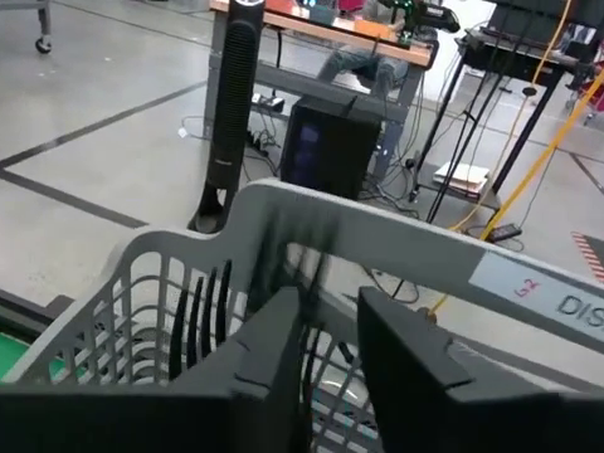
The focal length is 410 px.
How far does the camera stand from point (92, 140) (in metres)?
2.279

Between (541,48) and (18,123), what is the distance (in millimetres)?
2797

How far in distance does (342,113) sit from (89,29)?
3504 millimetres

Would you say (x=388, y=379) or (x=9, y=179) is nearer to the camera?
(x=388, y=379)

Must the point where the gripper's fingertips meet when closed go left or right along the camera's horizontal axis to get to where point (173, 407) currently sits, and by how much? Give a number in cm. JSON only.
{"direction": "left", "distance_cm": 1.8}

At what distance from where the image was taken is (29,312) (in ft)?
0.942

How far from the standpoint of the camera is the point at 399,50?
6.669ft

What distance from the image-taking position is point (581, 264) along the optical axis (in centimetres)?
234.2

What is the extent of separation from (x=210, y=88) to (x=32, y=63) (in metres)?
1.696

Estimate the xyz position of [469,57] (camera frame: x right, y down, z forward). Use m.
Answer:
(0.897, -0.905, 2.191)

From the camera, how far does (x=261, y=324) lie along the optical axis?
0.078m

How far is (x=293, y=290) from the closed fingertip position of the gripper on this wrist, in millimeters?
13

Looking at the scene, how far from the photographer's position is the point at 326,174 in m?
2.232

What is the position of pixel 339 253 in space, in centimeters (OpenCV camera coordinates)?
(1.2, 0.9, 13.9)

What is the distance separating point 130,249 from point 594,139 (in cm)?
594.9

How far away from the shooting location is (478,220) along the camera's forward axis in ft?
8.141

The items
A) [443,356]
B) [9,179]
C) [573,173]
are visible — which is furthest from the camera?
[573,173]

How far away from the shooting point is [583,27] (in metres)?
1.859

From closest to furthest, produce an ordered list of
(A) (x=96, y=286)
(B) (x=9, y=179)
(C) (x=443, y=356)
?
(C) (x=443, y=356) → (A) (x=96, y=286) → (B) (x=9, y=179)

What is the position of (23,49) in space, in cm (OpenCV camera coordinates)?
(-229.8, -145.6, 324.6)

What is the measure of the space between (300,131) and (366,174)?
435 mm

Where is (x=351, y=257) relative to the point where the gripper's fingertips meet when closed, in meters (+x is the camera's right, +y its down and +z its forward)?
(0.009, -0.008, 0.029)

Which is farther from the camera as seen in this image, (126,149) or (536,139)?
(536,139)

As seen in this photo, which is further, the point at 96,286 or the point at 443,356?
the point at 96,286

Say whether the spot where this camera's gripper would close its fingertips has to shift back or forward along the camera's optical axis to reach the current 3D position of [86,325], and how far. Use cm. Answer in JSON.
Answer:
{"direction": "forward", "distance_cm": 3.8}

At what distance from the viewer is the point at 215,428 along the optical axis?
35mm

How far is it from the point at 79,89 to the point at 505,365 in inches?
121.11
